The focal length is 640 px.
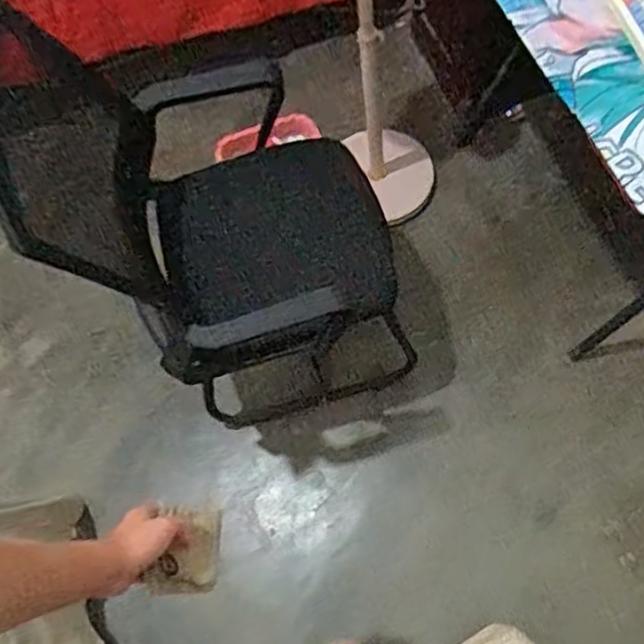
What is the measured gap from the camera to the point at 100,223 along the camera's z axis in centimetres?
190.5

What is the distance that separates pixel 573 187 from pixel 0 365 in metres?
1.567

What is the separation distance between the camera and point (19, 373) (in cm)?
172.8

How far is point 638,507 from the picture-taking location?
4.655 ft

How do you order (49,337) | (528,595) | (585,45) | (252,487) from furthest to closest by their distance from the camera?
(49,337)
(252,487)
(528,595)
(585,45)

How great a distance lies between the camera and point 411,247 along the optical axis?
69.52 inches

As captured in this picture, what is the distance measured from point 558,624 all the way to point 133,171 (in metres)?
1.545

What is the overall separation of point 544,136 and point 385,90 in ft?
1.507

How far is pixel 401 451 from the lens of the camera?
1.552 metres

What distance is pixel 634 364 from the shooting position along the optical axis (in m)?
1.508

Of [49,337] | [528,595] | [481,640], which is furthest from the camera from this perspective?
[49,337]

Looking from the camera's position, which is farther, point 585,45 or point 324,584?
point 324,584

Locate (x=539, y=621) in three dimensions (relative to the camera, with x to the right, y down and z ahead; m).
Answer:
(0.514, 0.711, 1.393)

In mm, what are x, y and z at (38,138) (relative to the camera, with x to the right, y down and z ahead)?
(-685, -438, 1781)

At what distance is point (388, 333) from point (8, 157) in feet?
3.445

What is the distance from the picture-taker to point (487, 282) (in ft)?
5.621

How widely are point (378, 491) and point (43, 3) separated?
1.437 m

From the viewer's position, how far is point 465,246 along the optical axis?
1.802 meters

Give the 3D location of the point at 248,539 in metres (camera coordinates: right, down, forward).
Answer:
(-0.171, 0.523, 1.517)

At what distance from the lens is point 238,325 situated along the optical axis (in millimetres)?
1137

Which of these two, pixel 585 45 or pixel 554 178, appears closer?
pixel 585 45

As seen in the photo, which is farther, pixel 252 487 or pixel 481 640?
pixel 252 487

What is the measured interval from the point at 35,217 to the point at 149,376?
0.568m
